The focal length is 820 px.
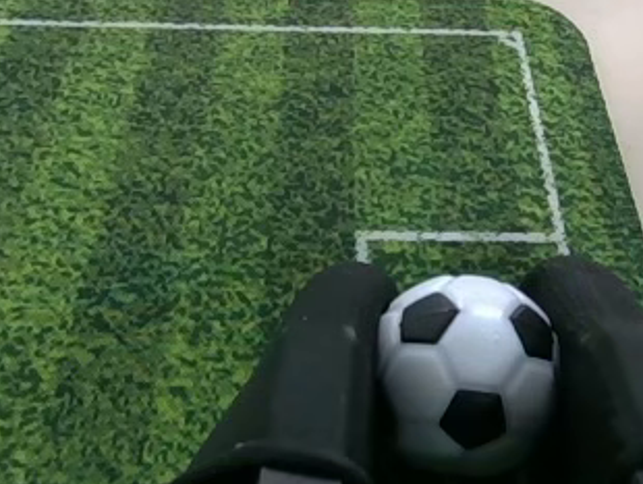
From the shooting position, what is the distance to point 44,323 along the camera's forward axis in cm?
11.0

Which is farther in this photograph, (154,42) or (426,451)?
(154,42)

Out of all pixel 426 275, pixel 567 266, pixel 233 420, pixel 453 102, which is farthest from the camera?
pixel 453 102

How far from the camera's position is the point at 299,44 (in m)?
0.150

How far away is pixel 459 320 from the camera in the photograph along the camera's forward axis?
0.079 m

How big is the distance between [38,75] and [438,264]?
79 mm

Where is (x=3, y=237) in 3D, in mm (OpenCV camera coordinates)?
(-45, -1, 121)

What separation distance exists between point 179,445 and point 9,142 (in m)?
0.064

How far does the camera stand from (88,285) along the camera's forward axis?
0.114 meters

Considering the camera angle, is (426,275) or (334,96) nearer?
(426,275)

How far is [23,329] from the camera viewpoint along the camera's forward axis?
0.360 feet

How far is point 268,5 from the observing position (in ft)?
0.521

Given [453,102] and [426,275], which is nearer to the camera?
[426,275]

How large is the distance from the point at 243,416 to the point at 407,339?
0.065ft

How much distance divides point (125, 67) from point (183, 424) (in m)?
0.073

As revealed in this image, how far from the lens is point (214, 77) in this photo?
14.4 cm

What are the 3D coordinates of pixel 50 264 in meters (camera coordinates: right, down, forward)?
(-0.037, 0.003, 0.117)

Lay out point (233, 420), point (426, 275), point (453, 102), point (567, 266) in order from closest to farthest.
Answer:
point (233, 420) → point (567, 266) → point (426, 275) → point (453, 102)

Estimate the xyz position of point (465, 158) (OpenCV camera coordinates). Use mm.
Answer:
(23, -13, 128)

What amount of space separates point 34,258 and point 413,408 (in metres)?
0.064

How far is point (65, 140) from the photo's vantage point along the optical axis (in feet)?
0.441

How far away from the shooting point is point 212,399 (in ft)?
0.317

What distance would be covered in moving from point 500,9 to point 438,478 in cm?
10.0
